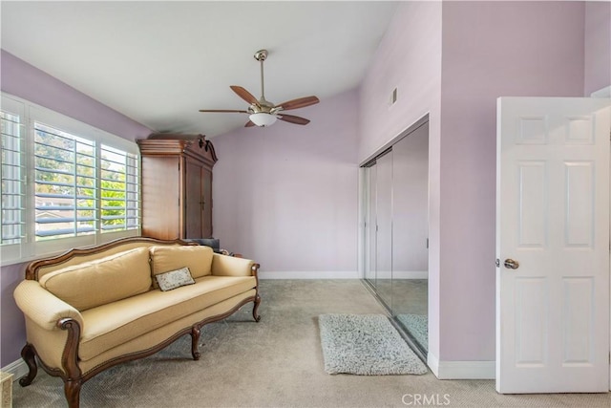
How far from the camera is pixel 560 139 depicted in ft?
5.98

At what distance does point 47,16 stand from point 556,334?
156 inches

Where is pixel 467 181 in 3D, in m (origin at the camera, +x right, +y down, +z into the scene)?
(1.20, -0.17, 1.98)

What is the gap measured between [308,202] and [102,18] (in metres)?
3.55

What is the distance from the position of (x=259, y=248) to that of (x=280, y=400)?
3.17 meters

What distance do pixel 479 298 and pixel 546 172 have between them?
992 mm

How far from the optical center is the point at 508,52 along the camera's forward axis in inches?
77.9

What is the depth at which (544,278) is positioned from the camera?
1830 millimetres

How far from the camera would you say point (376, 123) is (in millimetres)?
3588

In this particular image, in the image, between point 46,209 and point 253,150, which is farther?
point 253,150

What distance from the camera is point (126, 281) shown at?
92.9 inches

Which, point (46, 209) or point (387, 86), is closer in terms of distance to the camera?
point (46, 209)

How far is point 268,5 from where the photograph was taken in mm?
2129

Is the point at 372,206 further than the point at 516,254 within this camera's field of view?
Yes

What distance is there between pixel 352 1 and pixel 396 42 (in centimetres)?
64

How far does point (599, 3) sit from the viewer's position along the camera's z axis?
191cm

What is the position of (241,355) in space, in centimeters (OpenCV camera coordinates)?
(-55, 129, 229)

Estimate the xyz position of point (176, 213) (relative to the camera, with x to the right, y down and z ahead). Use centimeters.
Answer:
(-166, 12, 345)

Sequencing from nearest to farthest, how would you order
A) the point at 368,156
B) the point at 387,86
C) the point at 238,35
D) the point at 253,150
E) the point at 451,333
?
the point at 451,333
the point at 238,35
the point at 387,86
the point at 368,156
the point at 253,150

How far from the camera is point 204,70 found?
274 centimetres

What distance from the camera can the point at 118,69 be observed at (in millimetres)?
2369

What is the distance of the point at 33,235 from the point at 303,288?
3148mm

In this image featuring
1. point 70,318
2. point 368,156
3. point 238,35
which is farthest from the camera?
point 368,156
